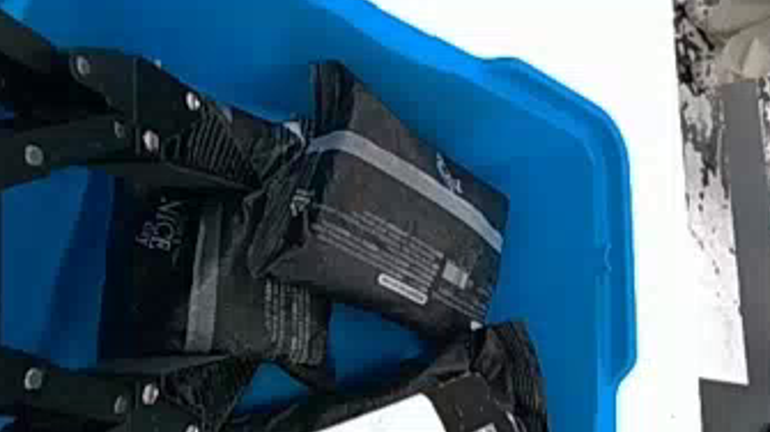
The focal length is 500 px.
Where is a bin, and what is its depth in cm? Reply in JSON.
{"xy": [237, 40], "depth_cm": 17.3}
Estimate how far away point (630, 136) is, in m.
0.347
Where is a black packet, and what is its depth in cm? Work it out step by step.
Position in the image: (380, 230)
Endpoints: (355, 303), (416, 138)
Span in pixels = sqrt((416 - 355)^2 + (303 - 138)^2) = 176 px
Real span: about 6.6 cm
Distance from the camera = focal length * real span / span in pixels = 500 * 6.6 / 176 = 18.8 cm
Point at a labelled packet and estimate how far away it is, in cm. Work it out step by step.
Position in the image: (187, 306)
Endpoints: (108, 270), (312, 292)
Span in pixels = sqrt((312 - 108)^2 + (292 - 270)^2) = 205 px
Real span: about 6.6 cm
Distance from the camera = focal length * real span / span in pixels = 500 * 6.6 / 205 = 16.1 cm
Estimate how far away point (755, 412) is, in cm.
173.0
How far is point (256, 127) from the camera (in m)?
0.166
